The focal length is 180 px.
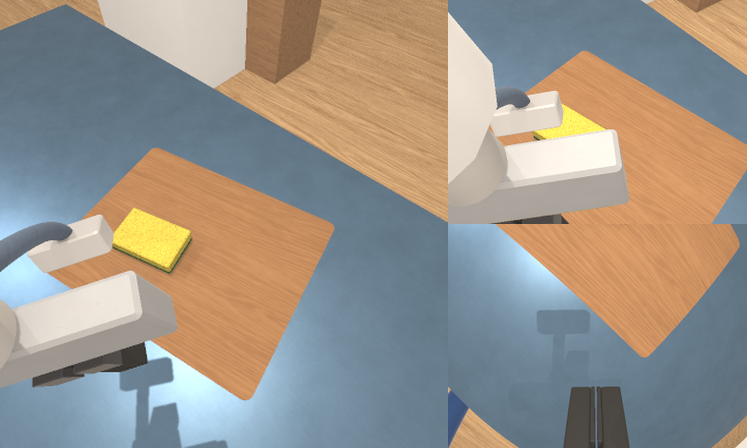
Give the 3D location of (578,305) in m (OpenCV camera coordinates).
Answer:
(-0.025, -0.040, 0.227)

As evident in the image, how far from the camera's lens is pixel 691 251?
0.760ft

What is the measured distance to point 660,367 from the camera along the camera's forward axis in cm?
28.5

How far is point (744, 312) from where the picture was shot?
0.296 meters

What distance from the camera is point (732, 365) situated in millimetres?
335

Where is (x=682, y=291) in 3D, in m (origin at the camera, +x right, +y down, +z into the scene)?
(0.132, -0.070, 0.250)

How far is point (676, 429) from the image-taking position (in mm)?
361

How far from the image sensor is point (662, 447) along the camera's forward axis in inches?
14.77

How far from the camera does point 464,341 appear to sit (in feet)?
0.680

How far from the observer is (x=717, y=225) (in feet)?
0.736

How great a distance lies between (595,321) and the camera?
238mm

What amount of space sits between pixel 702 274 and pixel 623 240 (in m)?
0.145

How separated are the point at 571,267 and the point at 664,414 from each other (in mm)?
327

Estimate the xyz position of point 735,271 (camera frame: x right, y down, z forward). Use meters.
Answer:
(0.271, -0.128, 0.260)
